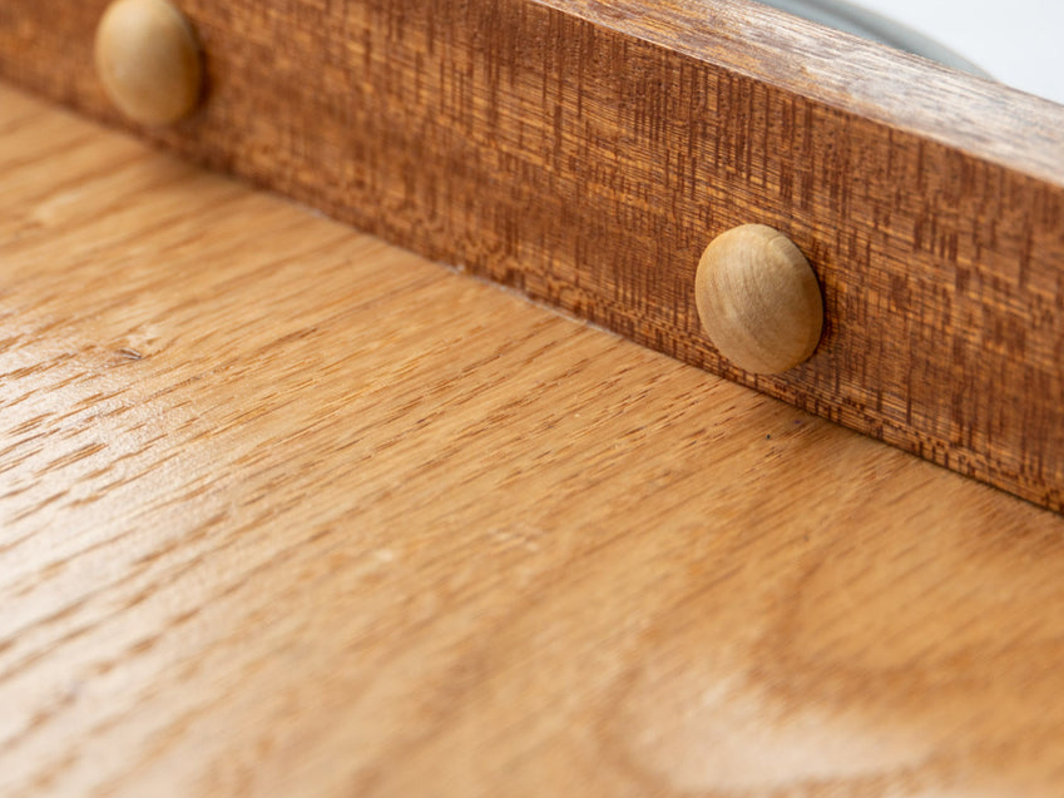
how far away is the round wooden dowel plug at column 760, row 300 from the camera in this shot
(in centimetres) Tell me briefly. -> I'd say 21.9 cm.
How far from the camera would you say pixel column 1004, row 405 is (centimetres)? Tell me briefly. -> Close to 21.4 cm.
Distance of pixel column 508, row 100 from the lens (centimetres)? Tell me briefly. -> Maybe 23.2 cm.
